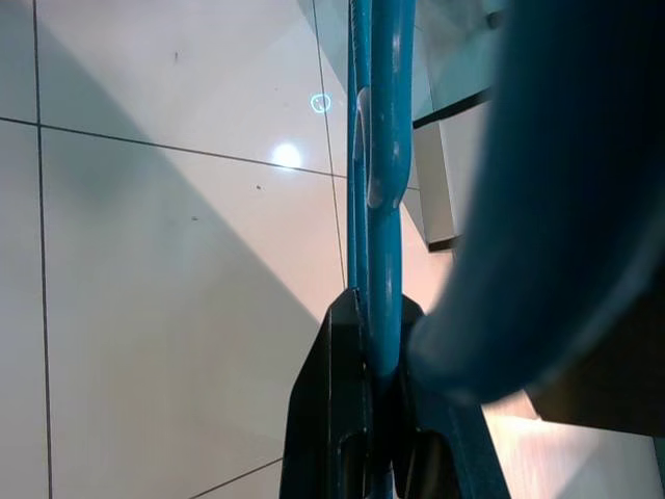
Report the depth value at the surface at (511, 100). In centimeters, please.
7 cm or so.
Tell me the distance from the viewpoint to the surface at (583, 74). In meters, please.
Roughly 0.06 m from the viewpoint.
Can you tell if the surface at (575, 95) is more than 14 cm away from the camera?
No.
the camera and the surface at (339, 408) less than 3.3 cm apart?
No.
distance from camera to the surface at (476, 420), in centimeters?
About 7 cm.
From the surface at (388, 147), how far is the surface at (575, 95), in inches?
Somewhere around 1 in.
